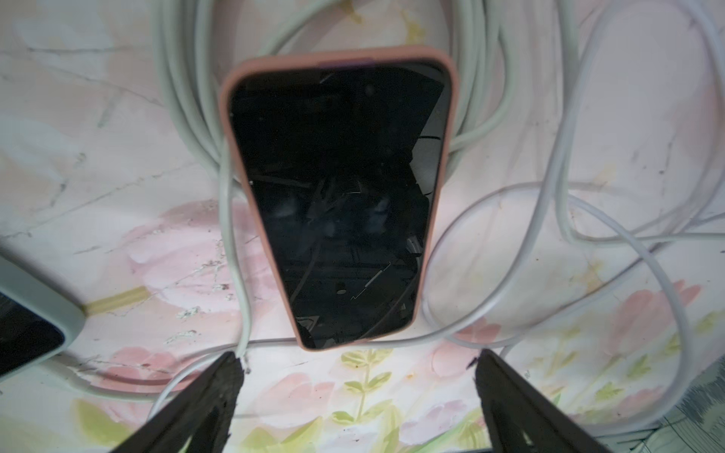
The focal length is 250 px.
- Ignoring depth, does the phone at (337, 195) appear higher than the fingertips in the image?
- Yes.
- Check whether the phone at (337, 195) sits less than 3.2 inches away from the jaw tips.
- Yes.
